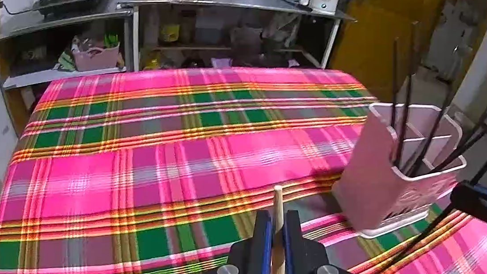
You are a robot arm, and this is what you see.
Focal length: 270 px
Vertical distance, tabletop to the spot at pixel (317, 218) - 0.0 inches.
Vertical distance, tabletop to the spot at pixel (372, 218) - 1.2 inches.
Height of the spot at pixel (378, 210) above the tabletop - 1.9 inches.
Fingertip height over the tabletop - 6.4 inches.
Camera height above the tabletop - 10.7 inches.
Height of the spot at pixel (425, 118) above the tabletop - 4.6 inches.
